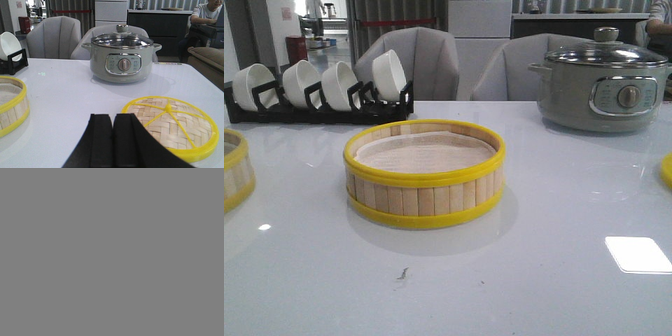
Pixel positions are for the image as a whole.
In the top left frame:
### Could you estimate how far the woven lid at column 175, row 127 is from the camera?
about 361 mm

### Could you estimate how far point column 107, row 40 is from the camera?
about 632 mm

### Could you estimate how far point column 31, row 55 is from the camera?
about 1485 mm

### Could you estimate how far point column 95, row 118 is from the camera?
about 112 mm

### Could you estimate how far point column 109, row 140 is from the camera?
about 90 mm

